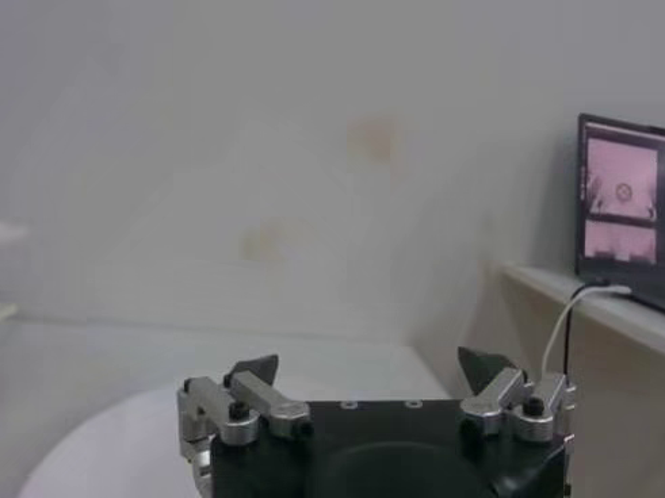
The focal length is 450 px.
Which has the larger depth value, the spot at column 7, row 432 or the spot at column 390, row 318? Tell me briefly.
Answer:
The spot at column 390, row 318 is further.
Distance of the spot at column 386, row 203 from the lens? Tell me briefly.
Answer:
692 mm.
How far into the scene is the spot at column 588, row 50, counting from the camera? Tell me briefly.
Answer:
Close to 692 mm.
